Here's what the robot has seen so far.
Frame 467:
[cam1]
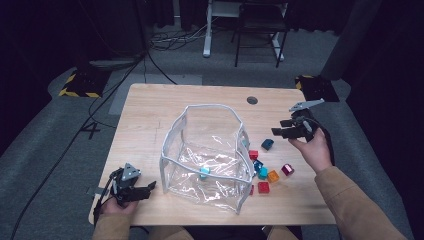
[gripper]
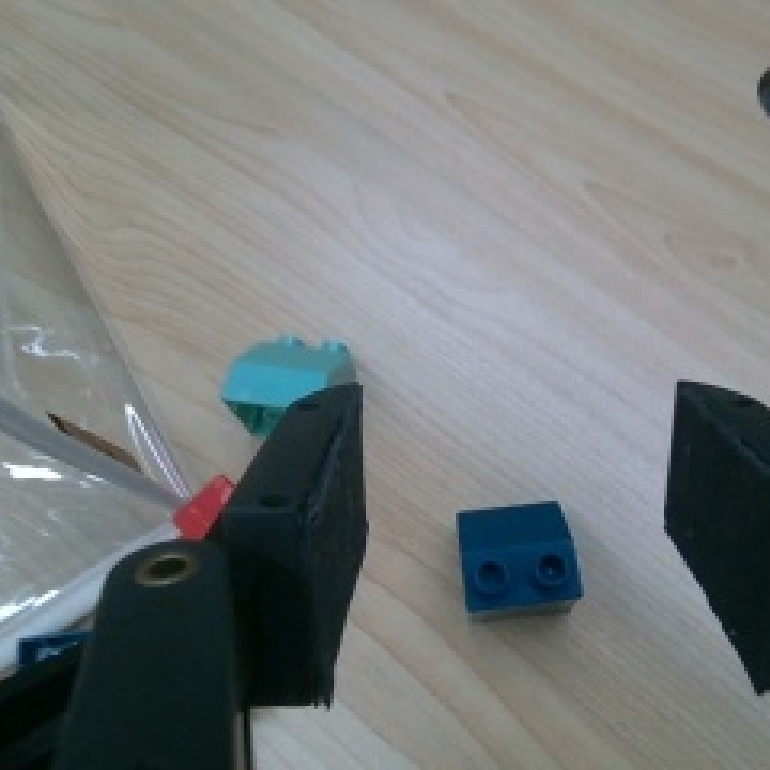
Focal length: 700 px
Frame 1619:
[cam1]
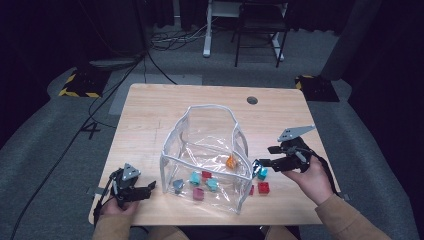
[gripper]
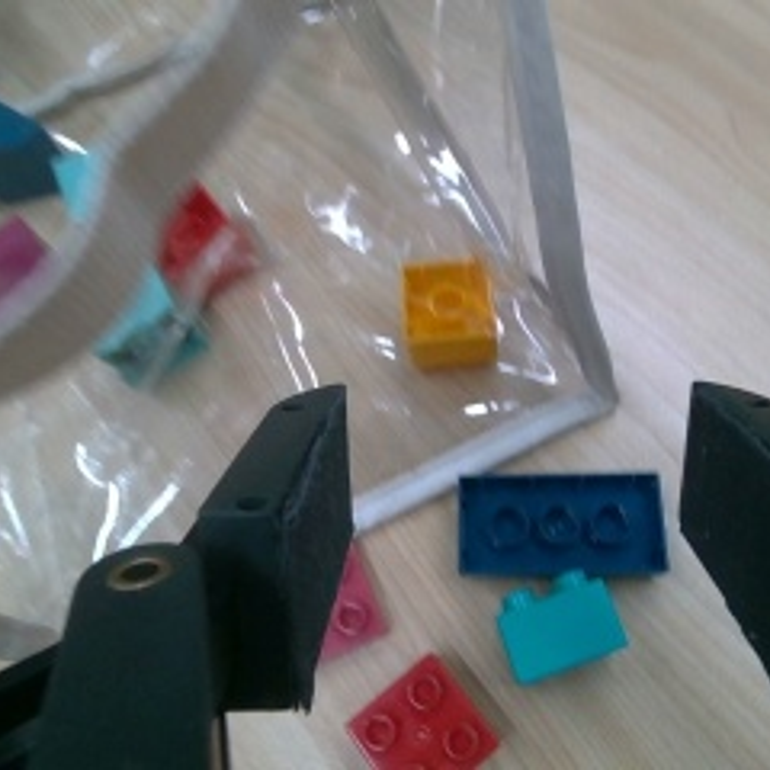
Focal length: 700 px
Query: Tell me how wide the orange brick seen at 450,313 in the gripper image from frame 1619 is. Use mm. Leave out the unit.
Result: 33
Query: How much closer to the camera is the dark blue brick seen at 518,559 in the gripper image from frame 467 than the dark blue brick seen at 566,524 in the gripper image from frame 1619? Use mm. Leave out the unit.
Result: 30
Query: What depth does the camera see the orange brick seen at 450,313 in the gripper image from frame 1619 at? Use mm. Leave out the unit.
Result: 237
